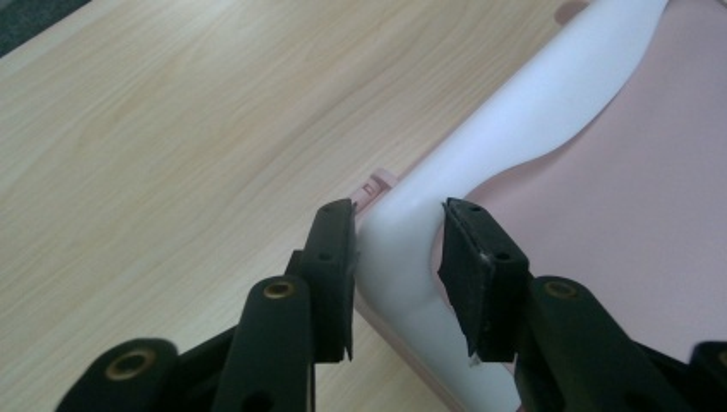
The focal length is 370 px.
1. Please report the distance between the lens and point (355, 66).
The depth of point (355, 66) is 0.322 m.
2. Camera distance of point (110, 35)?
The camera is separated from point (110, 35) by 0.324 m.
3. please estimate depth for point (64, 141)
Looking through the camera, point (64, 141) is about 0.298 m away.
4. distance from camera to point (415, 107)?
Point (415, 107) appears at a camera distance of 0.313 m.
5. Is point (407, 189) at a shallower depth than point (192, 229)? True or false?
true
